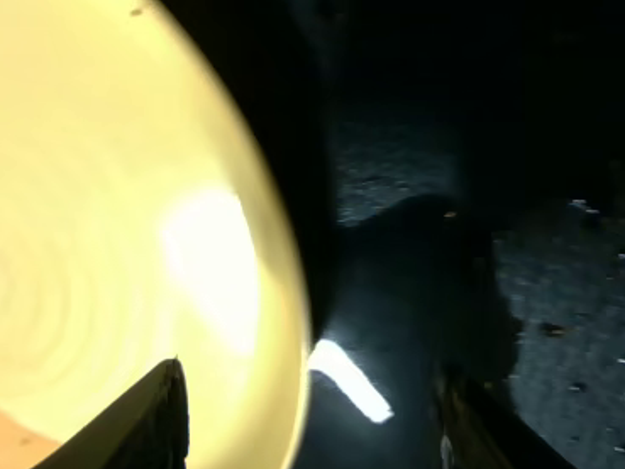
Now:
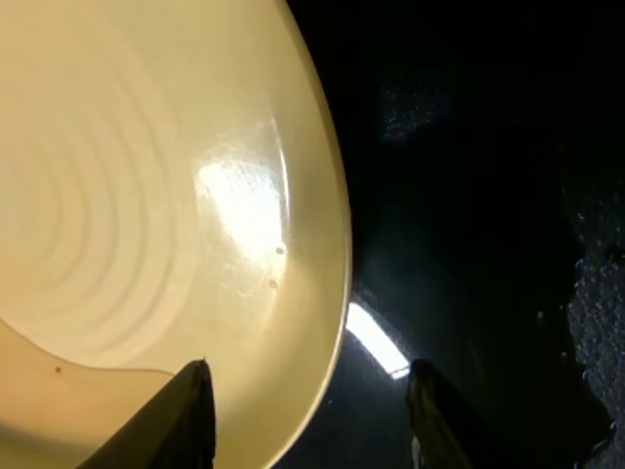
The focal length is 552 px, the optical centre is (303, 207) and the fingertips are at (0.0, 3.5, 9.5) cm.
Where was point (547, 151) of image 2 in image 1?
[483, 240]
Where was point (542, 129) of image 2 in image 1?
[477, 221]
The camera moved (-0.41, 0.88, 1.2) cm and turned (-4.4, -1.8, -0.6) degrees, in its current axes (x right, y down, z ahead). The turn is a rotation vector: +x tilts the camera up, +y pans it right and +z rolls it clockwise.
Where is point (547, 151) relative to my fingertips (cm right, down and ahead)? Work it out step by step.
Match in image 1: (483, 240)
Lens distortion: small
Without the rotation = (483, 240) rotated by (4.4, 1.8, 0.6) degrees = (502, 200)
Disparity in y = 200 − 151 = 49 px
Pixels from centre = 200 − 207 = -7 px
Depth = (focal length × move down − pixels from centre × move ahead) ÷ disparity = (552 × 0.88 − (-7) × 1.2) ÷ 49 = (485.76 − (-8.4)) ÷ 49 = 494.16 ÷ 49 = 10.1 cm
Right of the camera = (x − centre x) × depth ÷ focal length = (547 − 303) × 10.1 ÷ 552 = 4.5 cm
Down from the camera = (y − centre y) × depth ÷ focal length = (151 − 207) × 10.1 ÷ 552 = -1.0 cm
From the fingertips = (right, down, depth) − fingertips = (4.5, -1.0, 10.1) − (0.0, 3.5, 9.5) = (4.5, -4.5, 0.6) cm
Is that point where the fingertips would close? no
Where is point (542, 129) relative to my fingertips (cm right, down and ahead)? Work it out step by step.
Match in image 1: (477, 221)
Lens distortion: small
Without the rotation = (477, 221) rotated by (4.4, 1.8, 0.6) degrees = (496, 180)
Disparity in y = 180 − 129 = 51 px
Pixels from centre = 180 − 207 = -27 px
Depth = (focal length × move down − pixels from centre × move ahead) ÷ disparity = (552 × 0.88 − (-27) × 1.2) ÷ 51 = (485.76 − (-32.4)) ÷ 51 = 518.16 ÷ 51 = 10.2 cm
Right of the camera = (x − centre x) × depth ÷ focal length = (542 − 303) × 10.2 ÷ 552 = 4.4 cm
Down from the camera = (y − centre y) × depth ÷ focal length = (129 − 207) × 10.2 ÷ 552 = -1.4 cm
From the fingertips = (right, down, depth) − fingertips = (4.4, -1.4, 10.2) − (0.0, 3.5, 9.5) = (4.4, -4.9, 0.7) cm
Is that point where the fingertips would close? no
